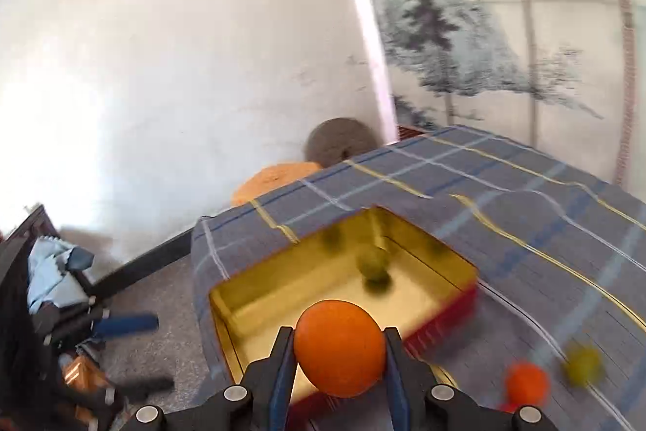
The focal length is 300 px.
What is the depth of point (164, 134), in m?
1.34
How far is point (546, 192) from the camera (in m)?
0.40
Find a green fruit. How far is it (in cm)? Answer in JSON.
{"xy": [585, 371], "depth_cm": 16.9}
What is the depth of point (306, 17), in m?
1.29
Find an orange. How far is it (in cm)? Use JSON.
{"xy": [338, 342], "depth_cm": 10.2}
